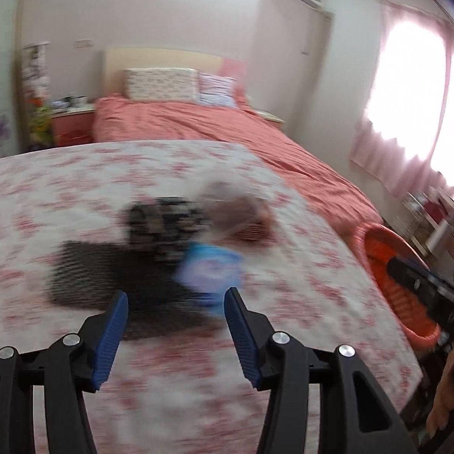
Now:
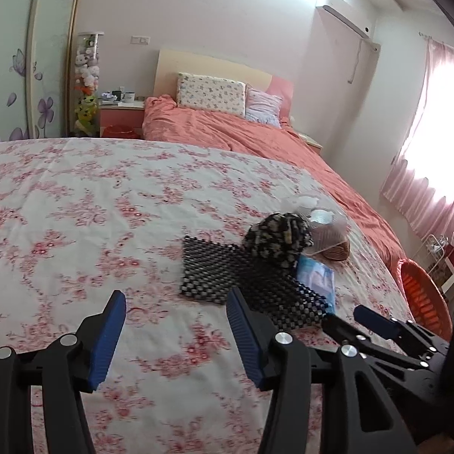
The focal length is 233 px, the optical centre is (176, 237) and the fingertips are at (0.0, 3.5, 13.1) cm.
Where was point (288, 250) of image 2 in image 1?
[159, 241]
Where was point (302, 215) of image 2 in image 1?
[200, 195]
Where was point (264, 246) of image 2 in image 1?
[137, 240]
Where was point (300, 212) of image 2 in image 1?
[202, 193]
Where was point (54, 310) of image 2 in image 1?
out of view
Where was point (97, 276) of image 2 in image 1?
out of view
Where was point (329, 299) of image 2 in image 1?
[220, 294]
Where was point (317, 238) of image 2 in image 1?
[220, 219]
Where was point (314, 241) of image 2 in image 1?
[215, 223]
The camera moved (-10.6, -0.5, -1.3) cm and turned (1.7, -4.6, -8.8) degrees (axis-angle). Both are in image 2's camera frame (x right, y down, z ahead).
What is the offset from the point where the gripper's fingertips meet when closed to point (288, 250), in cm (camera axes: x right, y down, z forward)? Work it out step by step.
Same point in image 1: (159, 241)
Lens distortion: too large to triangulate
Estimated depth ≈ 20.4 cm
Right of the camera ≈ 10.7 cm
Down from the camera ≈ 1.3 cm
From the fingertips = (right, down, depth) - fingertips = (10.7, 1.3, 20.4) - (0.0, 3.5, 13.1) = (10.7, -2.2, 7.3) cm
Between the fingers? no
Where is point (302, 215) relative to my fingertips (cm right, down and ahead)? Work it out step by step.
Same point in image 1: (200, 195)
Lens distortion: too large to triangulate
Estimated depth ≈ 26.6 cm
Right of the camera ≈ 16.0 cm
Down from the camera ≈ -2.8 cm
From the fingertips = (right, down, depth) - fingertips = (16.0, -2.8, 26.6) - (0.0, 3.5, 13.1) = (16.0, -6.3, 13.5) cm
Between the fingers? no
